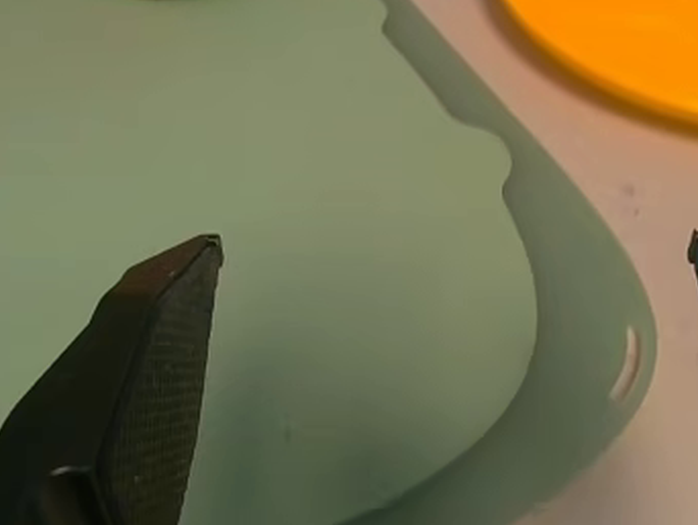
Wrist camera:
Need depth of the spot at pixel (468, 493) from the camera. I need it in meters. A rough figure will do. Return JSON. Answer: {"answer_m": 0.18}
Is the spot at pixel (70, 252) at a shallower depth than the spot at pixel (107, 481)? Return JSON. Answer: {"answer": false}
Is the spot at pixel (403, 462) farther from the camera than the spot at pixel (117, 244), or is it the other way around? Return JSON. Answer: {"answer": "spot at pixel (117, 244)"}
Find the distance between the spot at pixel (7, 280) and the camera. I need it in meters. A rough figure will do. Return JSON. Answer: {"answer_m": 0.21}
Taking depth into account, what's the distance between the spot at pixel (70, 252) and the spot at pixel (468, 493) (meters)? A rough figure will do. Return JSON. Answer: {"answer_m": 0.12}
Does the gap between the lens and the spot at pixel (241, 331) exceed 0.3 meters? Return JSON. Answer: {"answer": false}
